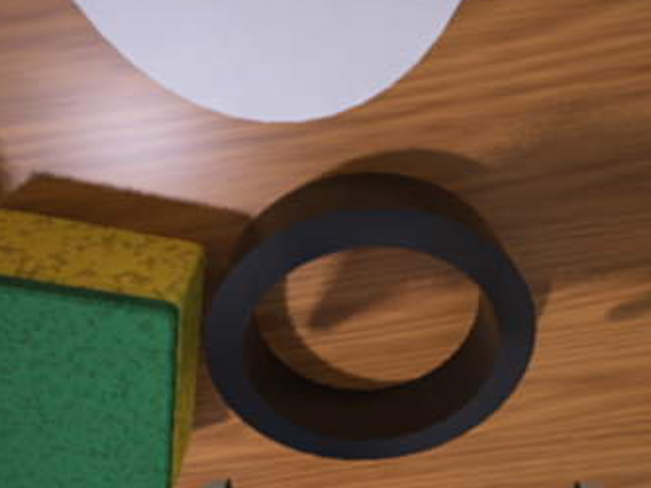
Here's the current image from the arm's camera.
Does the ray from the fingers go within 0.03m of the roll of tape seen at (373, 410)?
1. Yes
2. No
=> 1.
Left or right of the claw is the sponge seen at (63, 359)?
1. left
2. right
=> 1.
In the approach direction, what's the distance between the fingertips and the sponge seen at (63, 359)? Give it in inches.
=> 0.4in.
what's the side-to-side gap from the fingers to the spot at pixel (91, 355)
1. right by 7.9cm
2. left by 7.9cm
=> 2.
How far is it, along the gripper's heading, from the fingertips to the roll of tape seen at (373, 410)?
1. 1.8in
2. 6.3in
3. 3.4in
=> 1.
